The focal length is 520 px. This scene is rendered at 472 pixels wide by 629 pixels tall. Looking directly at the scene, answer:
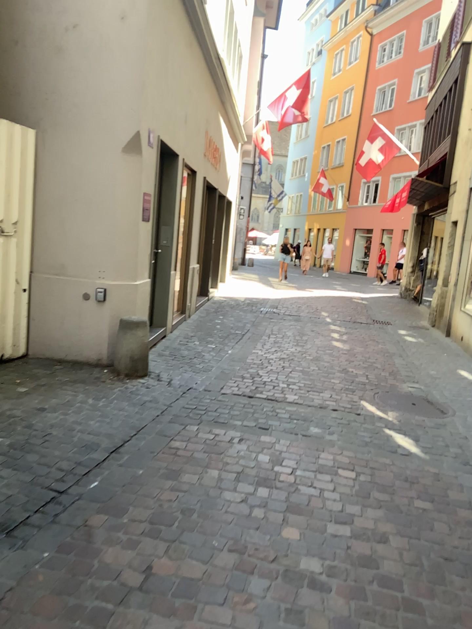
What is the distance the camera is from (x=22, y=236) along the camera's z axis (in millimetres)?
4934

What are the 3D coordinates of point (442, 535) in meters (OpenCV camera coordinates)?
(1.04, 1.13, 2.66)

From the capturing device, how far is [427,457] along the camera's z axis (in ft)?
12.2

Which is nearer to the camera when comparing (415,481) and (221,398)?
(415,481)

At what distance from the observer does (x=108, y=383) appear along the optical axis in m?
4.63

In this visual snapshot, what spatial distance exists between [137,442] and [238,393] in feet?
4.87

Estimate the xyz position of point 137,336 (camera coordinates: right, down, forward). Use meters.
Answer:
(-0.92, 0.22, 4.85)

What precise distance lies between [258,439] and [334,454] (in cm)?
53

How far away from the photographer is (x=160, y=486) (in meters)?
2.86

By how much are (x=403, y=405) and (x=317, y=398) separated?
0.80 meters

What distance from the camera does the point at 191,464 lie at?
3178 millimetres

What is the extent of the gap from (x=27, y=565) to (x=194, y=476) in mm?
1080

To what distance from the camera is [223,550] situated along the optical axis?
2332 mm

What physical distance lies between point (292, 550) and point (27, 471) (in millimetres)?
1505

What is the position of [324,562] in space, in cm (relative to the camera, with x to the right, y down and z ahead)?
(39, 111, 232)

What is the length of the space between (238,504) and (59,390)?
212 cm

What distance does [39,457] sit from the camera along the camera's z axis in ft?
10.1

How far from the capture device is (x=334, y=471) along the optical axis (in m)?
3.27

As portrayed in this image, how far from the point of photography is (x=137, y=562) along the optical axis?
2.18m
